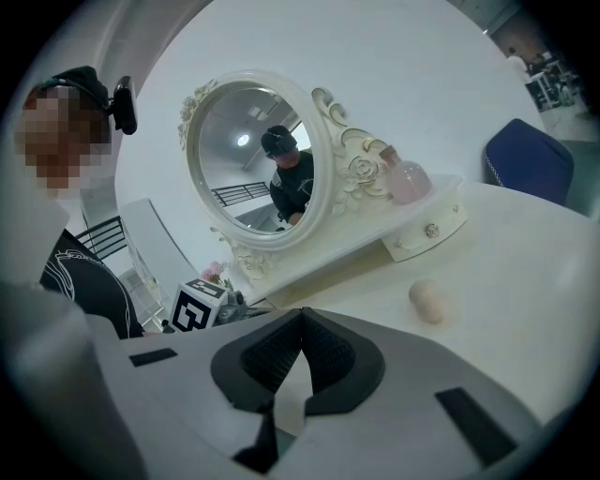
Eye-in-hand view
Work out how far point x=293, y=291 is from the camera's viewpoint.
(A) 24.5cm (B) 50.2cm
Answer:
B
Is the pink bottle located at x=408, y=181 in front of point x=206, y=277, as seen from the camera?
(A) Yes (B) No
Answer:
A
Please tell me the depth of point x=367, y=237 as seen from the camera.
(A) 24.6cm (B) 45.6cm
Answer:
A
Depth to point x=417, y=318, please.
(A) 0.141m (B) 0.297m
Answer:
A
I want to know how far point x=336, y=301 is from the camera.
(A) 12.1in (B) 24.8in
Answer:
A
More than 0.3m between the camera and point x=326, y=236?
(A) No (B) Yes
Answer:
B
